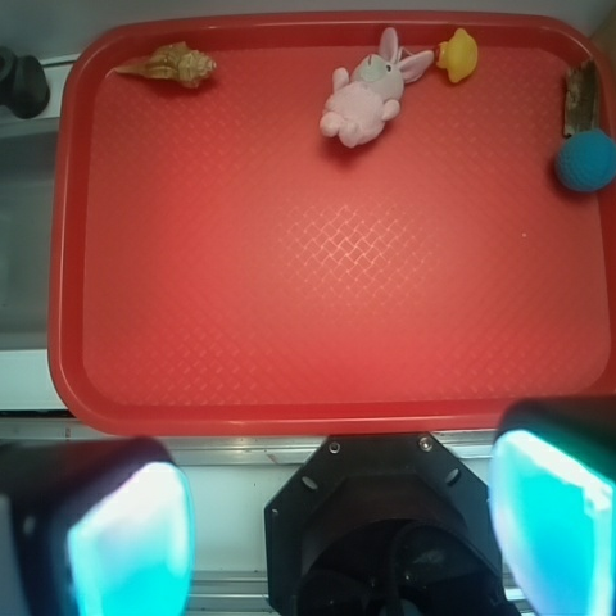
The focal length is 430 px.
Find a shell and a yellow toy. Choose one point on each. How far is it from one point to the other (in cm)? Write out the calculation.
Shell: at (170, 62), depth ≈ 28.2 cm
Yellow toy: at (460, 54), depth ≈ 30.4 cm
Gap in the image plane ≈ 20.7 cm
Depth gap = 30.4 - 28.2 = 2.2 cm
Total distance = √(gap in the image plane² + depth gap²) = √(20.7² + 2.2²) = 20.8 cm
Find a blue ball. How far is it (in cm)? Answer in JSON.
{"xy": [588, 161], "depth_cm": 29.2}
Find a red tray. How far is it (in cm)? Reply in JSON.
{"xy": [340, 417], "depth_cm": 28.0}
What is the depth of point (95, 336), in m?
0.295
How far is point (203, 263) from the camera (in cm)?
30.0
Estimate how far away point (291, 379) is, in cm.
29.4
